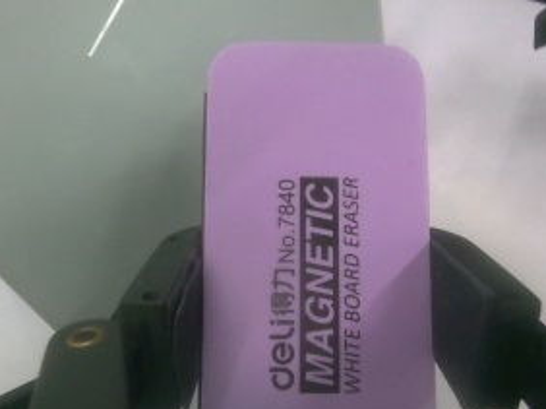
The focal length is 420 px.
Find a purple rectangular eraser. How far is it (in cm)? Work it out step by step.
Location: (318, 355)
Endpoints: (204, 254), (426, 254)
Size in the image = 426 - 204 = 222 px
Real size: about 4.3 cm
Distance from the camera = focal length * real size / size in the image = 420 * 4.3 / 222 = 8.1 cm
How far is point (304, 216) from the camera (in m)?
0.081
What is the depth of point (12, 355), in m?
0.197
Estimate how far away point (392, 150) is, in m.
0.084
